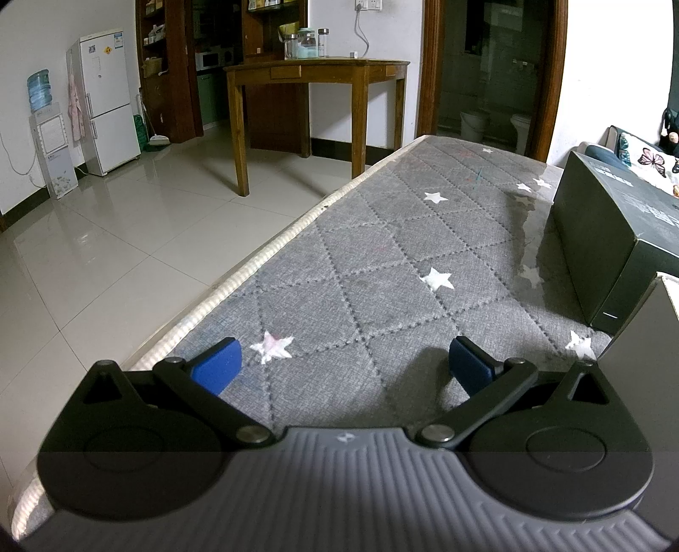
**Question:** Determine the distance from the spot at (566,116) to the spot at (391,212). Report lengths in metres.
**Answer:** 1.90 m.

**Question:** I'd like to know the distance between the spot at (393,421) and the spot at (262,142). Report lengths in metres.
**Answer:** 2.71 m.

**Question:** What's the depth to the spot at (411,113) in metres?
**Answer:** 1.86 m.

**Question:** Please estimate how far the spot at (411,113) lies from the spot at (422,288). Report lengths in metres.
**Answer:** 1.98 m.

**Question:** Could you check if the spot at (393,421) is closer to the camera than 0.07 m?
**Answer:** No.

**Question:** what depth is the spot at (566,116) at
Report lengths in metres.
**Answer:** 1.40 m.

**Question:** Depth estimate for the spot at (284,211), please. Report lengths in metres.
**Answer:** 1.63 m.

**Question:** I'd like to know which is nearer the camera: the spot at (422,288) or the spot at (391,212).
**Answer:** The spot at (422,288).

